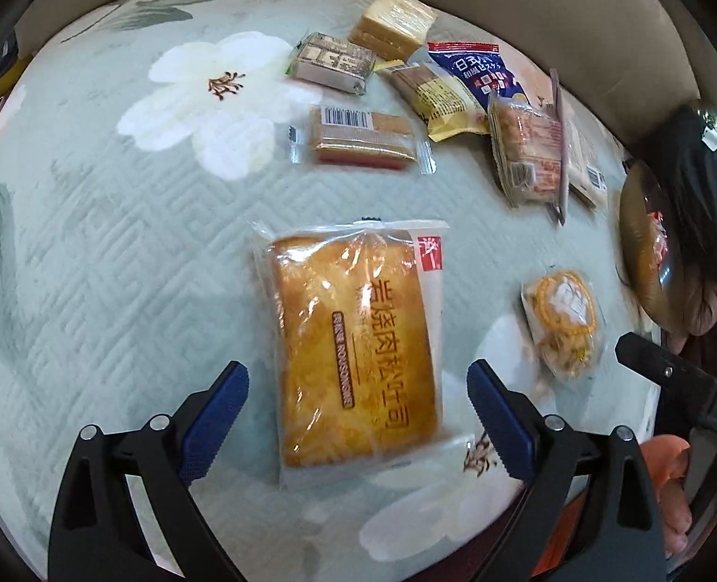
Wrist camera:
[request] Given point (299, 279) and point (456, 402), return the one closer to the camera.
[reply] Point (299, 279)
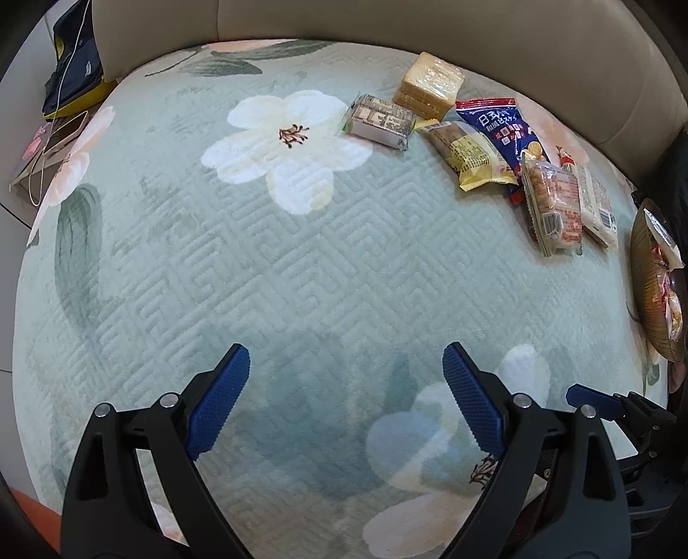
[request] Given point (377, 141) and point (347, 359), return the one closer to the camera.
[reply] Point (347, 359)
